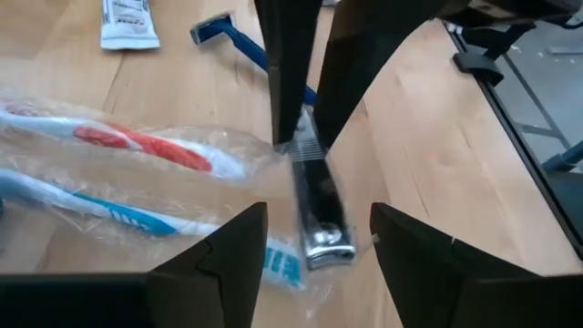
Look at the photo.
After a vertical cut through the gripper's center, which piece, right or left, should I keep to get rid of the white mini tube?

Right.

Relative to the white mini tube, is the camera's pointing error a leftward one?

No.

